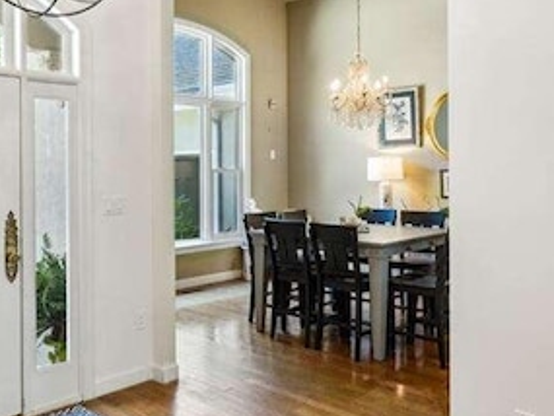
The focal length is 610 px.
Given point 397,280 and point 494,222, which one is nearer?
point 494,222

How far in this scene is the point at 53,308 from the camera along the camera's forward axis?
3.63 meters

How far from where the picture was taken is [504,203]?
249cm

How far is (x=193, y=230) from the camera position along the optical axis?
25.2 ft

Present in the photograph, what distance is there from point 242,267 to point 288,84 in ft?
8.82

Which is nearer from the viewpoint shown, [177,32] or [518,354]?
[518,354]

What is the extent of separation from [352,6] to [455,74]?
591 centimetres

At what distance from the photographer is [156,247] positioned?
410 centimetres

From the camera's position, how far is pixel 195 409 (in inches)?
144

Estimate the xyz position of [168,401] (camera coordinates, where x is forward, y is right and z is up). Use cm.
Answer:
(377, -68, -120)

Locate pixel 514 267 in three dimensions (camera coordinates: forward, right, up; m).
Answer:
(2.47, 0.91, -0.23)

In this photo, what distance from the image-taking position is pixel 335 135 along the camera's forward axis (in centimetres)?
832

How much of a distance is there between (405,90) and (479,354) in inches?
220

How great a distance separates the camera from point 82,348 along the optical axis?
3723 millimetres

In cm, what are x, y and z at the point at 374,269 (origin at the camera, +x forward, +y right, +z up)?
(469, 72, -46)

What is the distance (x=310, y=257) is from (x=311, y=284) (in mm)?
231

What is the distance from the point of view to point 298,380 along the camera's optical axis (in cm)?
421

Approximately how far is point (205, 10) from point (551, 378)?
6173 mm

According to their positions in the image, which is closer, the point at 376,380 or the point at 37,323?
the point at 37,323

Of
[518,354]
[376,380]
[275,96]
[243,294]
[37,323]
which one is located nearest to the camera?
[518,354]

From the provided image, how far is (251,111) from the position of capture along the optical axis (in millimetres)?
8165

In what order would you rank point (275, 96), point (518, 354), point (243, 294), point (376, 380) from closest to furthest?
point (518, 354) → point (376, 380) → point (243, 294) → point (275, 96)

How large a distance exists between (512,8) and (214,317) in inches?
168
